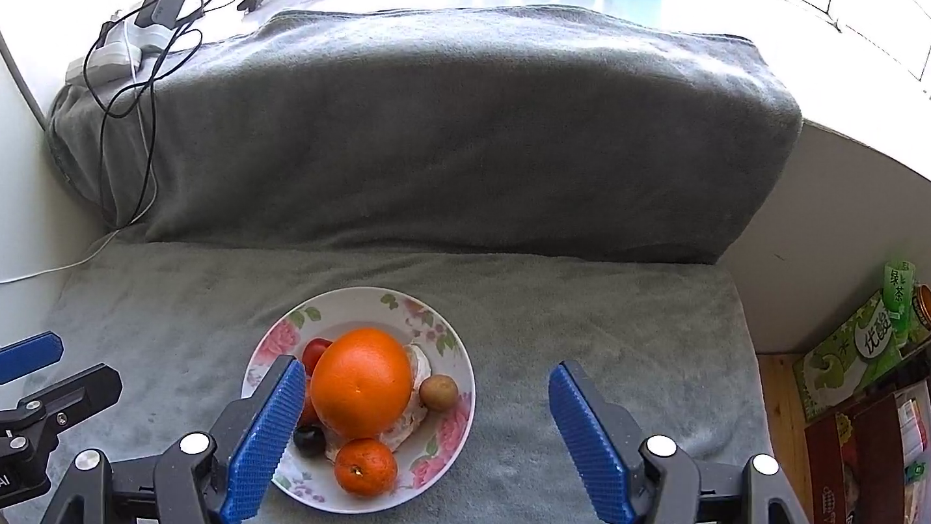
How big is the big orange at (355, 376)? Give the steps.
Actual size ~ 6.3 cm
Edge pixels: (327, 348), (397, 418)
Apparent size = sqrt((397 - 327)**2 + (418 - 348)**2) = 99 px
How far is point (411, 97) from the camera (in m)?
0.272
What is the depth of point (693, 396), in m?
0.264
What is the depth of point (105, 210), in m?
0.444
